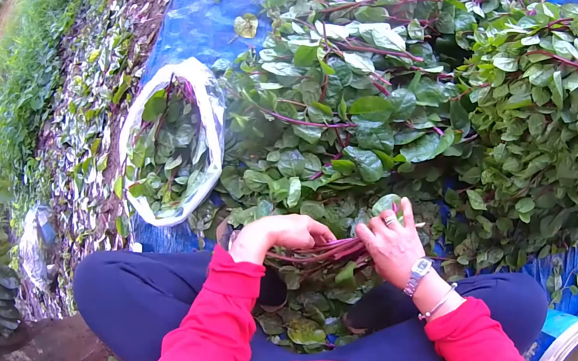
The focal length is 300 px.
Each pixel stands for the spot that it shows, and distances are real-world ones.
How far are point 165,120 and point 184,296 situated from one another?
18.12 inches

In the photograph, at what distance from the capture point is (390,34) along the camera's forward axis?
0.59 meters

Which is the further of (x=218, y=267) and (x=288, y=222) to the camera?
(x=288, y=222)

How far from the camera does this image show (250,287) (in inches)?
15.06

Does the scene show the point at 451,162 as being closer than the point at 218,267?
No

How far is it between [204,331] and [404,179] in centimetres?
55.6

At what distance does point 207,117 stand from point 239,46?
0.898 feet

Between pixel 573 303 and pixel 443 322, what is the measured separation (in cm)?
75.7

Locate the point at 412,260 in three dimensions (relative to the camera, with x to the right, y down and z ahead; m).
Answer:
(0.169, 0.112, 0.377)

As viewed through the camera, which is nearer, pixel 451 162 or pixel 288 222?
pixel 288 222

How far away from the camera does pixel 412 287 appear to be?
0.35m

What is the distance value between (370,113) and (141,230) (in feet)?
2.22

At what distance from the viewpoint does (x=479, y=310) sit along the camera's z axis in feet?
0.97

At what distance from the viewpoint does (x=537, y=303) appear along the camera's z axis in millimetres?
283

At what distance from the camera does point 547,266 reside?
1.952 ft

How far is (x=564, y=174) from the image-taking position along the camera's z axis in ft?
1.23

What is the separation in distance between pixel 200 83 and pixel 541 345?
38.23 inches

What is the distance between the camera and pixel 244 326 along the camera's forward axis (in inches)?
14.08

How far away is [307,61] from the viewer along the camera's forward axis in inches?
23.86

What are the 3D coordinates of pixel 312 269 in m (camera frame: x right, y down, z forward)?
(0.038, 0.157, 0.511)

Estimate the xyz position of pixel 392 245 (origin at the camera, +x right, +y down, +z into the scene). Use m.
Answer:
(0.143, 0.093, 0.392)
